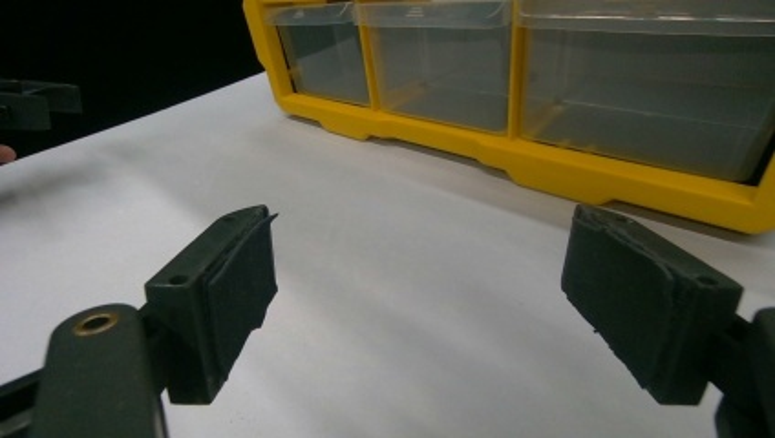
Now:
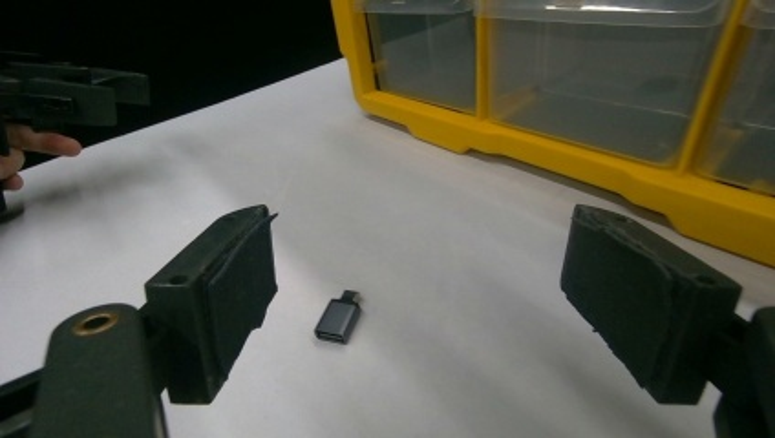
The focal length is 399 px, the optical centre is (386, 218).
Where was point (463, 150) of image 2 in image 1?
[364, 137]
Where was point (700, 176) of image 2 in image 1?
[524, 138]
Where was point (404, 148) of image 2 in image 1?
[318, 140]
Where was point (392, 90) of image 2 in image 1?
[306, 92]
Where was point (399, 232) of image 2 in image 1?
[306, 203]
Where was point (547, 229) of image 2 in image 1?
[422, 190]
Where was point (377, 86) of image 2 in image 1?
[294, 89]
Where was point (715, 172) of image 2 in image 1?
[535, 135]
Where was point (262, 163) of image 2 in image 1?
[192, 160]
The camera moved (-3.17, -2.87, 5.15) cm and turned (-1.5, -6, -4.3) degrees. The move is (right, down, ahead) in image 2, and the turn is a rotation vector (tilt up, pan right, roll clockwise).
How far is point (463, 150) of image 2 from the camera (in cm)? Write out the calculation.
Match in image 1: (364, 137)
Lens distortion: small
Corrected for the turn = (364, 137) rotated by (1.5, 6, 4.3) degrees = (412, 126)
Shift in x = 412 − 463 = -51 px
Pixels from centre = 412 − 386 = 26 px
Depth = (focal length × move right − pixels from centre × move ahead) / shift = (399 × (-3.17) − 26 × 5.15) / (-51) = (-1264.83 − 133.9) / (-51) = -1398.73 / (-51) = 27.4 cm
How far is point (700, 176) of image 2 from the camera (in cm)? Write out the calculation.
Match in image 1: (524, 138)
Lens distortion: small
Corrected for the turn = (524, 138) rotated by (1.5, 6, 4.3) degrees = (580, 136)
Shift in x = 580 − 700 = -120 px
Pixels from centre = 580 − 386 = 194 px
Depth = (focal length × move right − pixels from centre × move ahead) / shift = (399 × (-3.17) − 194 × 5.15) / (-120) = (-1264.83 − 999.1) / (-120) = -2263.93 / (-120) = 18.9 cm
